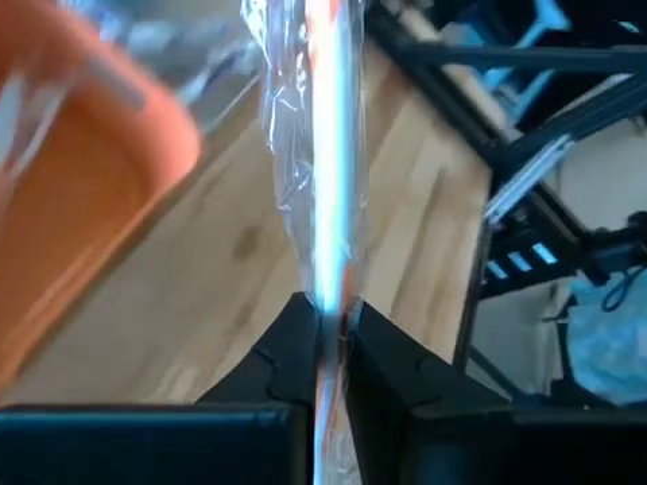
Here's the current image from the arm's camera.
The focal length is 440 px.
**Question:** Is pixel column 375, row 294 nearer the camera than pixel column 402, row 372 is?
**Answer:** no

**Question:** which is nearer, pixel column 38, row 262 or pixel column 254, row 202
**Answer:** Pixel column 38, row 262, by the look of it.

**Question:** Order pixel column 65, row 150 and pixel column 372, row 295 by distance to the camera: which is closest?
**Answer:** Pixel column 65, row 150 is closer.

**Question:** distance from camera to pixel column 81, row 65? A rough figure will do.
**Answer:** Somewhere near 26 cm.

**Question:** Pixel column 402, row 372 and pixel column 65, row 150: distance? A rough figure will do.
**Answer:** 29 cm or so.

